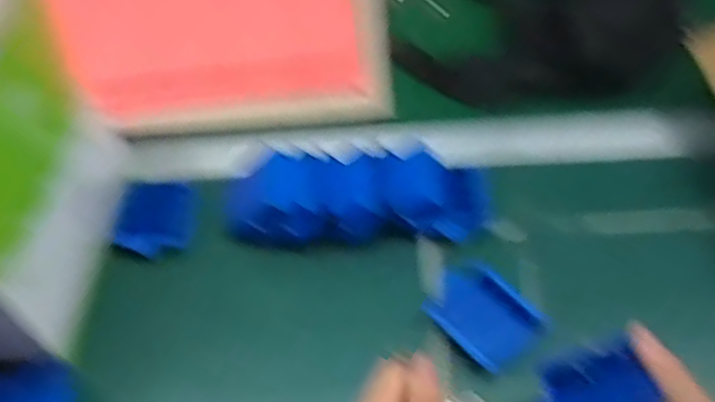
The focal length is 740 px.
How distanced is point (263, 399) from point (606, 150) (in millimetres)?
383

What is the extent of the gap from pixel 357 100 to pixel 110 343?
1.076 feet

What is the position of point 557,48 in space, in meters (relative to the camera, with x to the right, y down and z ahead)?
(0.194, -0.147, 0.712)

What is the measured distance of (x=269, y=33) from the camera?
0.961 metres

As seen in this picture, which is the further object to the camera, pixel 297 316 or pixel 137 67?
pixel 137 67

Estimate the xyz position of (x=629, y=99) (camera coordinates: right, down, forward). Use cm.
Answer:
(25.1, -9.4, 68.1)

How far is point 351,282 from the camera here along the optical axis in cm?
61.8

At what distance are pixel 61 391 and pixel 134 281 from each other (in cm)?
10.4

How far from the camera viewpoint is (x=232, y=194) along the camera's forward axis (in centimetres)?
67.0

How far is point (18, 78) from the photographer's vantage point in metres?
0.524

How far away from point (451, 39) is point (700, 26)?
0.780 ft

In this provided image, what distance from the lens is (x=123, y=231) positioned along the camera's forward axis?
643mm

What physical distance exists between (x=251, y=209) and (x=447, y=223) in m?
0.166

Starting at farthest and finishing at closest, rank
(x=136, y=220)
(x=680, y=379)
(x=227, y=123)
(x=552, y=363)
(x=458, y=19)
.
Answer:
(x=458, y=19) → (x=227, y=123) → (x=136, y=220) → (x=552, y=363) → (x=680, y=379)

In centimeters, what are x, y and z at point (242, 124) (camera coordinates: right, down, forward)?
(-11.3, -7.5, 72.4)

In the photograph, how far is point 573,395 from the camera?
1.613ft

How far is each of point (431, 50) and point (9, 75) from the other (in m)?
0.423

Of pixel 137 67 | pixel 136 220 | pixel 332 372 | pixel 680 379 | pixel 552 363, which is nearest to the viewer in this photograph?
pixel 680 379

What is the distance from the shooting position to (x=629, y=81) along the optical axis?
674mm

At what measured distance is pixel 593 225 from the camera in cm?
63.0

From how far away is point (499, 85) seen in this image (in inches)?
28.76

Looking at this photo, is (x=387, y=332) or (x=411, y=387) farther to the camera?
(x=387, y=332)
